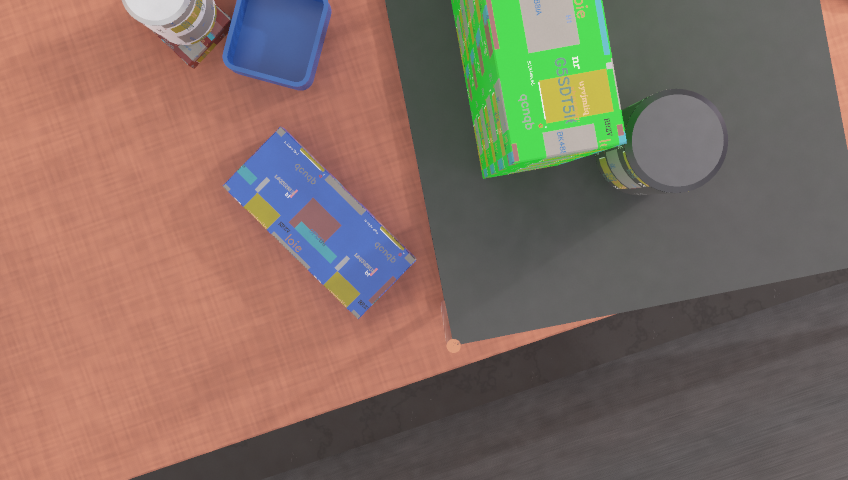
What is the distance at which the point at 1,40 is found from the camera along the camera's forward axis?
1.099 metres

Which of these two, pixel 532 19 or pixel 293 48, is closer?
pixel 532 19

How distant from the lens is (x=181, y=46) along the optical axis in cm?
106.9

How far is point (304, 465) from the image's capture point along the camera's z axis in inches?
68.91

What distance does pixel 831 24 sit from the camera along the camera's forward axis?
1.097 m

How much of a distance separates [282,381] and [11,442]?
0.979 ft

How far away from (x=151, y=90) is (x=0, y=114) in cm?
16.3

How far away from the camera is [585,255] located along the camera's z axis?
2.550 feet

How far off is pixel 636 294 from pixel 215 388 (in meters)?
0.520

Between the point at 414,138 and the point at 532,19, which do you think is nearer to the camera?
the point at 532,19

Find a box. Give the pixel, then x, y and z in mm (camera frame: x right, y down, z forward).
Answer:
[319,222], at (-108, -18, 1070)

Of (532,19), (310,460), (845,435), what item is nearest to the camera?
(532,19)

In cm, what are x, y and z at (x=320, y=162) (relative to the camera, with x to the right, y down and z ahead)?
(-11.0, -8.2, 110.2)

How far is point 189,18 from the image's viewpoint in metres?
0.977

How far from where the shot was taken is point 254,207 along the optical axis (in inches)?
42.09

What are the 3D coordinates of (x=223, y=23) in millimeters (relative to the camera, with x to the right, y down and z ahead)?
(-207, -223, 1069)

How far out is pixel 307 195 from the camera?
1069 millimetres

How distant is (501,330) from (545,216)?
9.2 centimetres
